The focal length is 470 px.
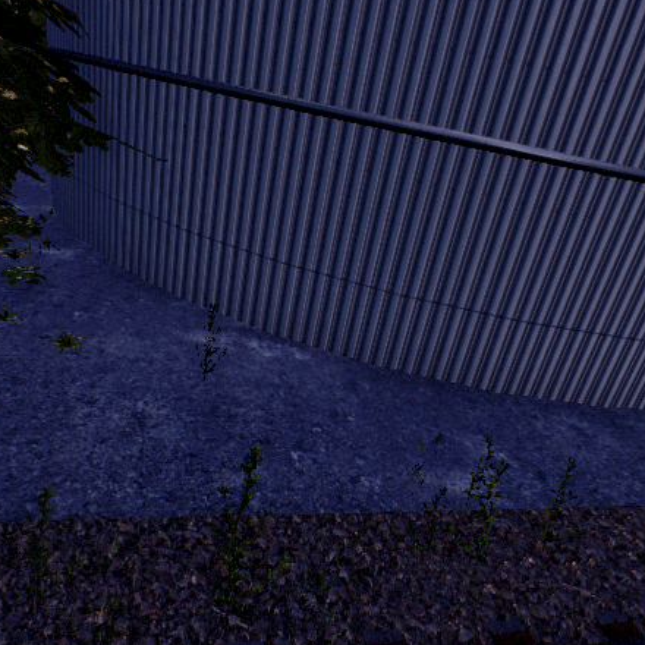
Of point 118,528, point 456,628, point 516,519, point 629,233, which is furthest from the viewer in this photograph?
point 629,233

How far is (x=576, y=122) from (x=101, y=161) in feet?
20.5

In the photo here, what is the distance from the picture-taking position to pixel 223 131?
17.8ft

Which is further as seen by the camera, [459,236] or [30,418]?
[459,236]

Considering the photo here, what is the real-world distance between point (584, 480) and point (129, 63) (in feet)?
23.3

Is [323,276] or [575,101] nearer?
[575,101]

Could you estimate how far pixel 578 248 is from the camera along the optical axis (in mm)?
5025

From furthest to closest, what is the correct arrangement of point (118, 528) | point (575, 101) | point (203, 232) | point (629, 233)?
point (203, 232) → point (629, 233) → point (575, 101) → point (118, 528)

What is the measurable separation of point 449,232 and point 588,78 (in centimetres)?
194

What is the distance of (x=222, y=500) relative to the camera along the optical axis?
3.64 metres

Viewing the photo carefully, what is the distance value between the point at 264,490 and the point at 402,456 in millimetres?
1361

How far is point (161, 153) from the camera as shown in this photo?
236 inches

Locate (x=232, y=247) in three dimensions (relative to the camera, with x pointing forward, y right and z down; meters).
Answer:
(5.92, -1.14, -0.98)

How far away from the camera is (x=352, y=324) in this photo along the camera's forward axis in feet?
18.9

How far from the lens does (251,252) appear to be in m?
5.83

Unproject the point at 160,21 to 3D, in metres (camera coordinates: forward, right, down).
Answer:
(5.40, -1.94, -3.63)

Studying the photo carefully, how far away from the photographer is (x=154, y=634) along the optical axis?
2.59 metres

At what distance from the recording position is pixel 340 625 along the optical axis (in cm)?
279

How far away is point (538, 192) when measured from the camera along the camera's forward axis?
4788mm

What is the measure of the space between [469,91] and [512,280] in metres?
2.08

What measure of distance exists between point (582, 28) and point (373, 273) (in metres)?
3.12

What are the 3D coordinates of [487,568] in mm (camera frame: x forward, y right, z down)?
(3373, 1148, 1685)

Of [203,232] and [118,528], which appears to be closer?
[118,528]
